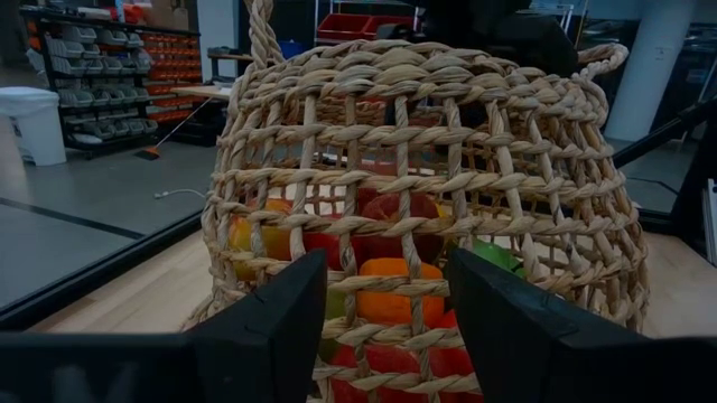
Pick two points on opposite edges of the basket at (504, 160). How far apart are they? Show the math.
True size ≈ 23.1 cm
Edge pixels: (210, 190), (643, 243)
Size in pixels = √((643 − 210)² + (243 − 190)²) = 436 px
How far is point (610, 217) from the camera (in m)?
0.171
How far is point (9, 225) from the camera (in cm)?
223.4
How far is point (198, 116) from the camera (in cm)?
431.0
